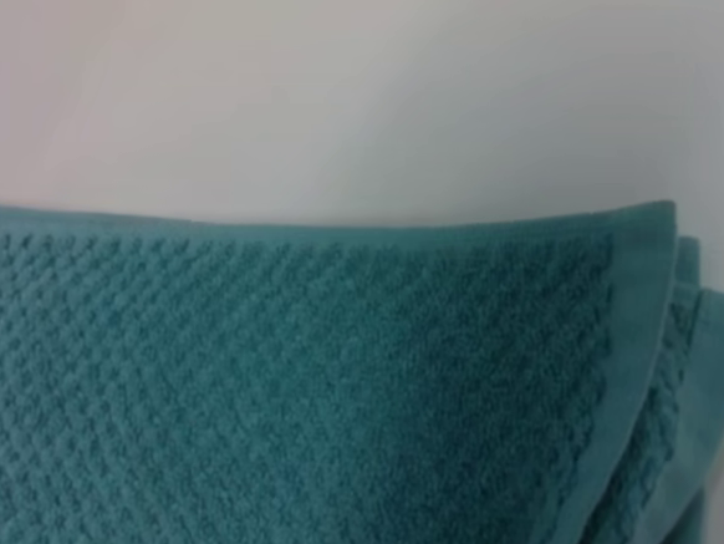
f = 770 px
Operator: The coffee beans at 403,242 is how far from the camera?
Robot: I'd need a view that shows the coffee beans, and this one doesn't.
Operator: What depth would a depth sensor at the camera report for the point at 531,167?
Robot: roughly 21 centimeters
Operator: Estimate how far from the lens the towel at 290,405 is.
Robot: roughly 21 centimeters
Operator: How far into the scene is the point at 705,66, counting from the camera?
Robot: roughly 21 centimeters
